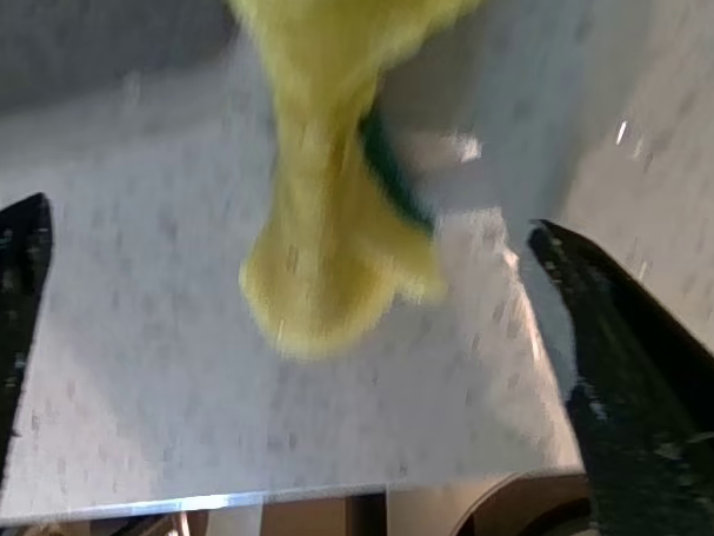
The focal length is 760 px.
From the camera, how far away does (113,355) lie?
0.162 metres

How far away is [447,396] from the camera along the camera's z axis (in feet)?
0.557

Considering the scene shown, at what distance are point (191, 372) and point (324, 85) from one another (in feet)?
0.289

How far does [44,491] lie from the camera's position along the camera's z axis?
0.626ft

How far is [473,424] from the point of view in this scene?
17.5 centimetres

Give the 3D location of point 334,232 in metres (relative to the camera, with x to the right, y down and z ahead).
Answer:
(-0.004, -0.005, 0.113)

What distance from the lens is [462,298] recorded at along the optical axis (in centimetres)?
15.4

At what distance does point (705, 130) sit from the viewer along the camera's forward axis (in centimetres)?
13.4

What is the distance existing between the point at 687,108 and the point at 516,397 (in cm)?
6.8

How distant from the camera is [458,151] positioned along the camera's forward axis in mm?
135

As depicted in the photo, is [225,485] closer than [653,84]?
No

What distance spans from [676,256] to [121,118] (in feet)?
0.342

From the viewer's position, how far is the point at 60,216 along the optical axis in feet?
0.464

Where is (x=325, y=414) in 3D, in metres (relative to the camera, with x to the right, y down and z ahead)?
(-0.008, 0.033, 0.173)

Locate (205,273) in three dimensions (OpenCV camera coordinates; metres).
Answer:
(-0.031, 0.001, 0.150)

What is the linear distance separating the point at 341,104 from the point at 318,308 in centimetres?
3.2

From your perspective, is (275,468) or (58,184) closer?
(58,184)

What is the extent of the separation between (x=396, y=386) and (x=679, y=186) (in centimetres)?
6.7

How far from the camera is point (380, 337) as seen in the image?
0.160 metres

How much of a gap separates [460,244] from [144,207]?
0.060 m

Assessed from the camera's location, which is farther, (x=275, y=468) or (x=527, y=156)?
(x=275, y=468)
